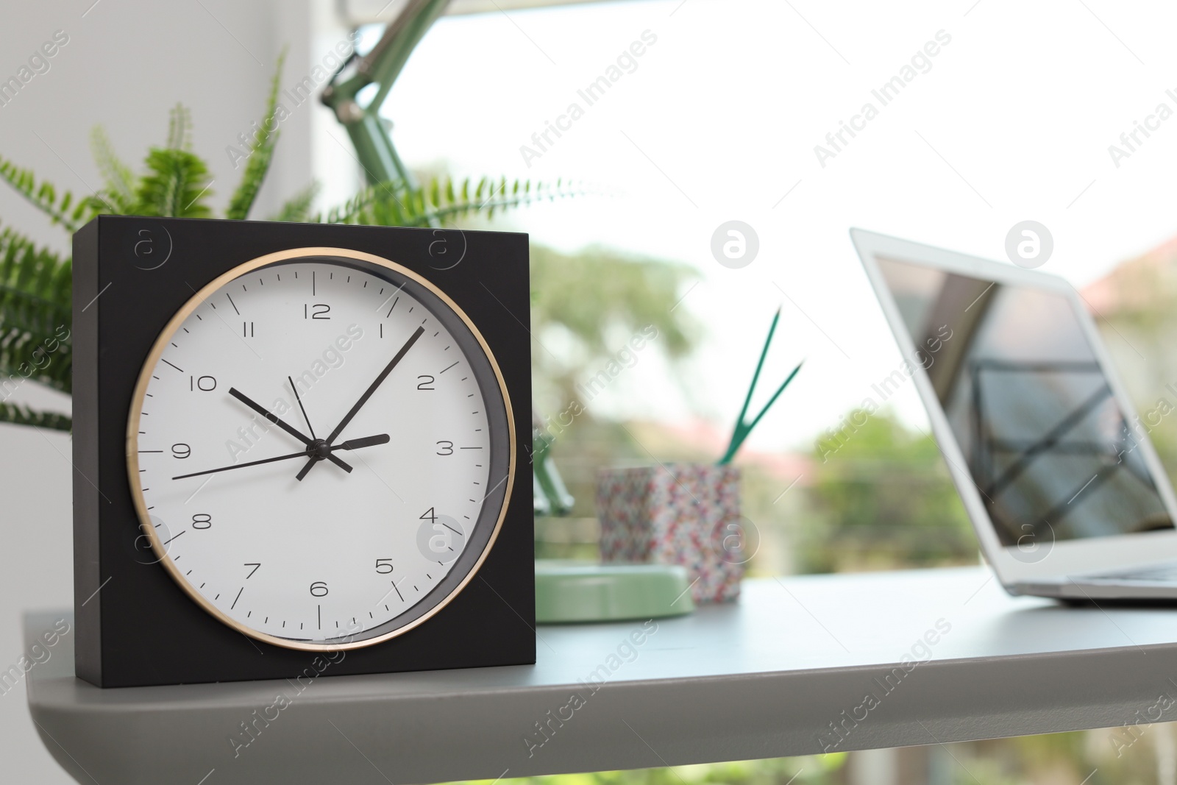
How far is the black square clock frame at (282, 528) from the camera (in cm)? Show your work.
Edges: (303, 223), (303, 677)
Physical size ≈ 25.8 cm
Size in the image = 677 - 223 = 454 px
Focal length ≈ 920 px
Distance from the camera = focal length × physical size / size in the image = 920 × 25.8 / 454 = 52.3 cm
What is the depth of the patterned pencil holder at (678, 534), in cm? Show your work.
Edges: (599, 536), (742, 536)
Physical size ≈ 15.7 cm
Size in the image = 742 - 599 = 143 px
Distance from the camera = focal length × physical size / size in the image = 920 × 15.7 / 143 = 101.0 cm
